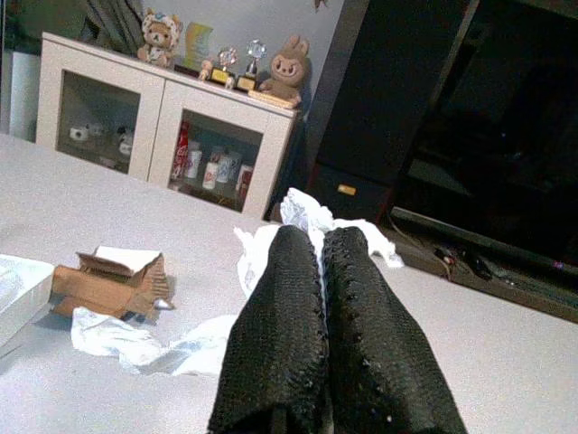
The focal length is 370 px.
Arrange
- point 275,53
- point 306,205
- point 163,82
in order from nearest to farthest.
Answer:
point 306,205 → point 163,82 → point 275,53

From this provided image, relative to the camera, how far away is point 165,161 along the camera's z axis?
104.8 cm

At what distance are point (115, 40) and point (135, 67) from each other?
396 mm

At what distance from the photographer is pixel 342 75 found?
0.95m

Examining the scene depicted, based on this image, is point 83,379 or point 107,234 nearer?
point 83,379

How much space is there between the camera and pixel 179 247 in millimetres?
486

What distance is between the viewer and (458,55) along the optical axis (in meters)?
1.00

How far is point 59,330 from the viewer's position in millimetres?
296

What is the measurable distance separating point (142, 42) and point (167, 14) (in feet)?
0.42

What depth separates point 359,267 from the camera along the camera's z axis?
7.7 centimetres

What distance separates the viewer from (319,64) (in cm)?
124.3

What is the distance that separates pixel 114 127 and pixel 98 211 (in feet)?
2.38

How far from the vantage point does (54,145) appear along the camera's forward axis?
1.07 m

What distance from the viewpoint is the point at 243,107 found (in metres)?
0.98

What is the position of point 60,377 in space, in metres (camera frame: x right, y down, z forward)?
(-0.163, 0.117, 0.259)

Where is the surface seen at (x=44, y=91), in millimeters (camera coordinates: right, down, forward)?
(-688, -345, 1026)

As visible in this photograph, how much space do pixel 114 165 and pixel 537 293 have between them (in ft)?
4.38

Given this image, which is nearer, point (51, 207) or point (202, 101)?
point (51, 207)

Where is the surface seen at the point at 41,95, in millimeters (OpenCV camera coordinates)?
(-698, -335, 1029)

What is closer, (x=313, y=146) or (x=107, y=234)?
(x=107, y=234)

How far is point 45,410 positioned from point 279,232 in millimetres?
241

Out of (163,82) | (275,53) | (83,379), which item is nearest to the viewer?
(83,379)

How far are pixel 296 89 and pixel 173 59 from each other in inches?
16.68
